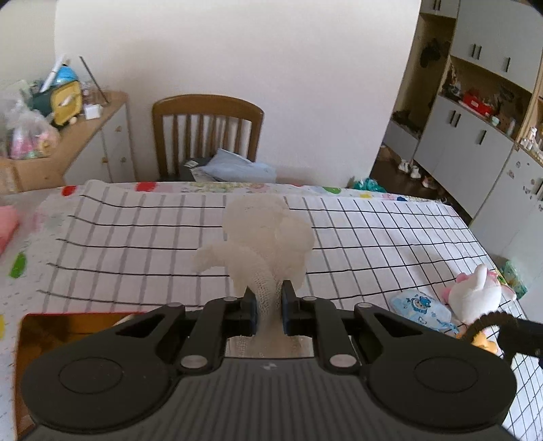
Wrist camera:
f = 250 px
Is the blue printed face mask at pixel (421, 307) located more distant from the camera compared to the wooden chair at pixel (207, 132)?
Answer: no
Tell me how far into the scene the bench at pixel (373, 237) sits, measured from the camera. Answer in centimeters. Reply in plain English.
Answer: The bench at pixel (373, 237) has a depth from the camera of 44.4cm.
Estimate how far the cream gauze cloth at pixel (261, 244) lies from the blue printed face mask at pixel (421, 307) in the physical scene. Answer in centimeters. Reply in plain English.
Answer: The straight-line distance between the blue printed face mask at pixel (421, 307) and the cream gauze cloth at pixel (261, 244) is 31.9cm.
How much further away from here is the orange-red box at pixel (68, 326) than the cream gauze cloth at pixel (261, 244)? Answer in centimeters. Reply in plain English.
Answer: From the camera, the orange-red box at pixel (68, 326) is more distant than the cream gauze cloth at pixel (261, 244) by 5.1cm.
